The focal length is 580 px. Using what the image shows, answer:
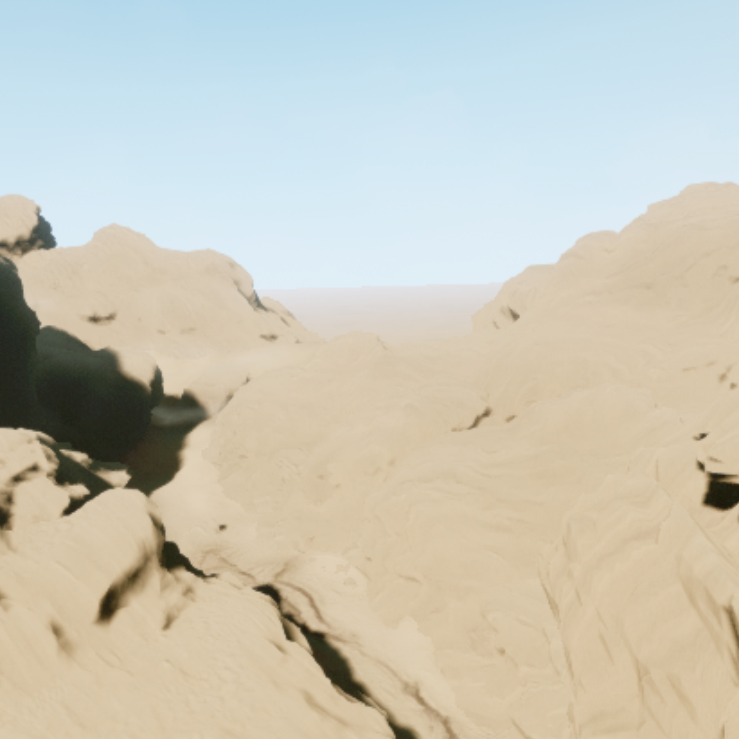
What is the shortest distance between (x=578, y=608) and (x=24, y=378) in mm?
59288

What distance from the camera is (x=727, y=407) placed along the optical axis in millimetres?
18333

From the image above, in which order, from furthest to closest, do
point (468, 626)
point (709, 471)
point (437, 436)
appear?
point (437, 436) → point (468, 626) → point (709, 471)

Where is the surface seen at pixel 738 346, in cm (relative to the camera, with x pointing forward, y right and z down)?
(4180, 2391, -131)

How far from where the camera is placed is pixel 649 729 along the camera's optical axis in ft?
44.2

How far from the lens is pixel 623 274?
163 ft

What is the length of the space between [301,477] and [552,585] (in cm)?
3384

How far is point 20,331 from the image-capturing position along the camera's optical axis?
5577 centimetres

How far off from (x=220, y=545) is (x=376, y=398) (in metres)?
18.6

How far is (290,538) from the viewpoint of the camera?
46856 mm

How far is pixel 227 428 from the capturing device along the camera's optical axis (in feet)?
196

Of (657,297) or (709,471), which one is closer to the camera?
(709,471)

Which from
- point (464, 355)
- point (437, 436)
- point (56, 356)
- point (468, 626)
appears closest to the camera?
point (468, 626)

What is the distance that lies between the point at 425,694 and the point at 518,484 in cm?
1338

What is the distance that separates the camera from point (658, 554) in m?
14.9

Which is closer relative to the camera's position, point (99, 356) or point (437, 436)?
point (437, 436)

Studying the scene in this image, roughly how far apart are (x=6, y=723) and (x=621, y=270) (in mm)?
50475

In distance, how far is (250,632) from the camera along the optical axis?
86.1ft

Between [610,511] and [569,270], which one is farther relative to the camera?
[569,270]

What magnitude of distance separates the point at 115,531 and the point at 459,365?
36900 millimetres

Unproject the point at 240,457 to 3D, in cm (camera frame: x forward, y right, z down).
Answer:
(5823, -1370, 931)

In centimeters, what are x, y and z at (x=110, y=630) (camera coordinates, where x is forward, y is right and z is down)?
(2384, -1166, 1175)

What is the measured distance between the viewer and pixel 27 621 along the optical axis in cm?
2143
